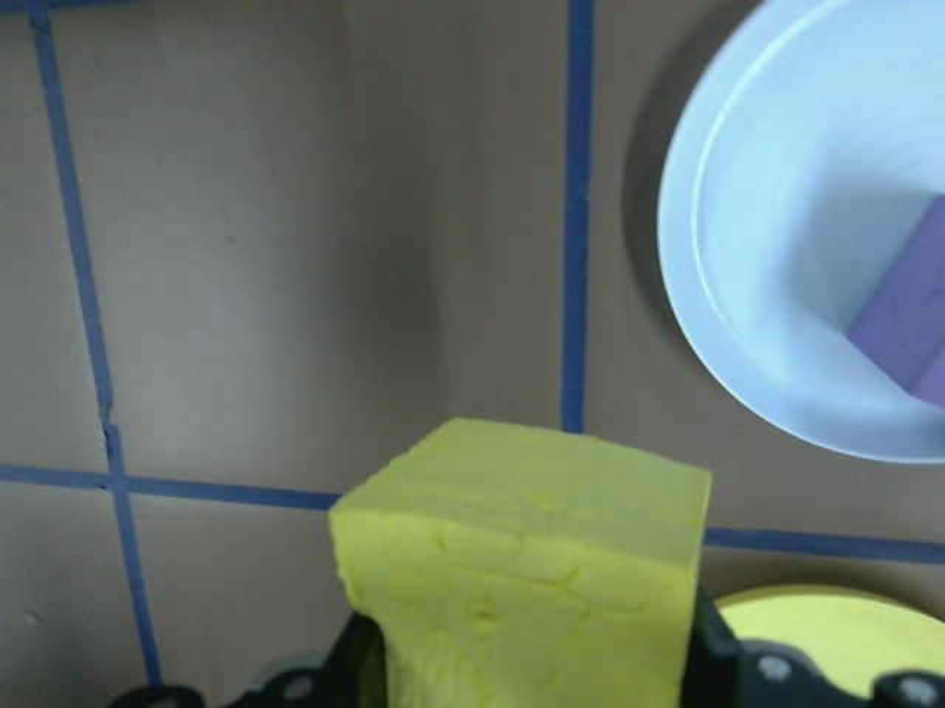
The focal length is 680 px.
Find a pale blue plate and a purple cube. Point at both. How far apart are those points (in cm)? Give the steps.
Pale blue plate: at (805, 162), depth ≈ 25.0 cm
Purple cube: at (897, 331), depth ≈ 24.1 cm
Gap in the image plane ≈ 6.8 cm
Depth gap = 25.0 - 24.1 = 0.9 cm
Total distance = sqrt(gap in the image plane^2 + depth gap^2) = sqrt(6.8^2 + 0.9^2) = 6.9 cm
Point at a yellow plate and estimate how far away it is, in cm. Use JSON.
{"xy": [858, 634], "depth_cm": 29.0}
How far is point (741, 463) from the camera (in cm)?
28.8
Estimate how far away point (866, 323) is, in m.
0.258
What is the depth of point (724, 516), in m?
0.296
